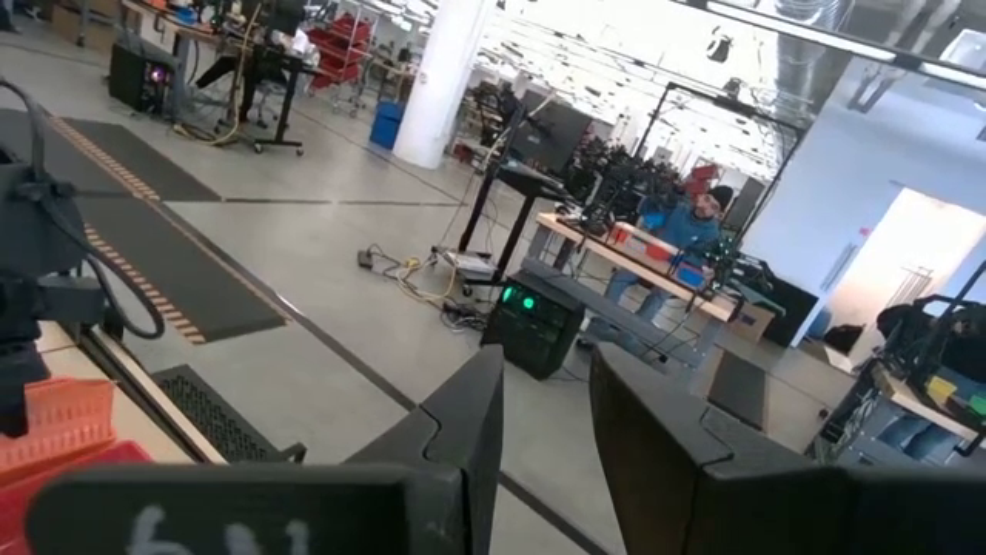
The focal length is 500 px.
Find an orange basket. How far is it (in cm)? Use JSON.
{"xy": [70, 403], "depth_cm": 48.8}
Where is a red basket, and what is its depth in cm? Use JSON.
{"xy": [11, 511], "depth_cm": 44.5}
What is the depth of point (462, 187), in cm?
624.8
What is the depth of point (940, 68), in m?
3.962
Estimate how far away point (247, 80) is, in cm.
502.7
